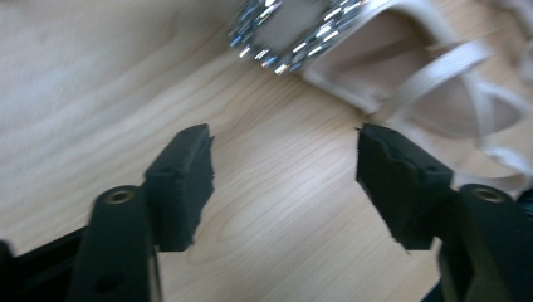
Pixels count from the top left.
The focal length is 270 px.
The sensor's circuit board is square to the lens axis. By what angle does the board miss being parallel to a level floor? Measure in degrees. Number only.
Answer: 15
